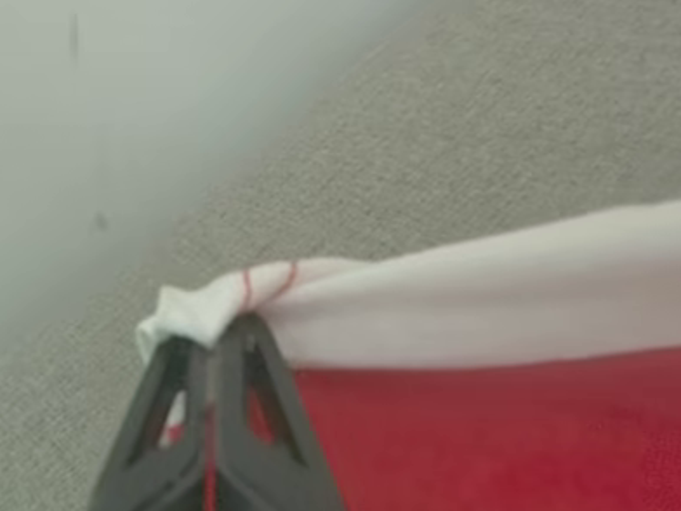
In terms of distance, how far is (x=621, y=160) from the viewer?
9.72 inches

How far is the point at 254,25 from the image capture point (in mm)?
448

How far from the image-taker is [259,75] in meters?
0.462

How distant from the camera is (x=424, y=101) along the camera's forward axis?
29.1cm

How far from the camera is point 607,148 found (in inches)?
9.94

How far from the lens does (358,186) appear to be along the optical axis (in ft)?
0.866

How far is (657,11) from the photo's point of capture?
29.7 centimetres

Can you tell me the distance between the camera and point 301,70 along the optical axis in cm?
48.3

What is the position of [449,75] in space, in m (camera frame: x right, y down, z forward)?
(0.035, -0.061, 0.298)

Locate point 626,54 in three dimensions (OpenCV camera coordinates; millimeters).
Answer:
(88, -62, 284)

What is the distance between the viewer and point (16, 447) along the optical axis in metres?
0.209
